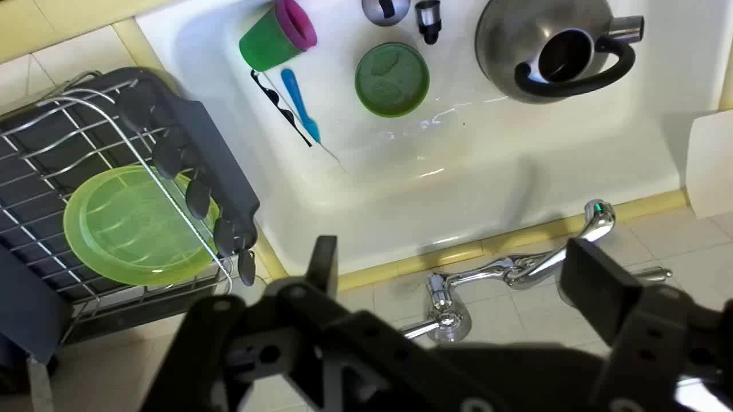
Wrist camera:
In reality, the green bowl located at (393, 75) is 11.9 cm wide.
Along the camera's viewing axis, the green bowl located at (393, 75) is 67.2 cm out.
The z-distance from the camera to the kettle located at (548, 40) is 56.7 cm.
Along the camera's viewing axis, the faucet is 53.8 cm out.
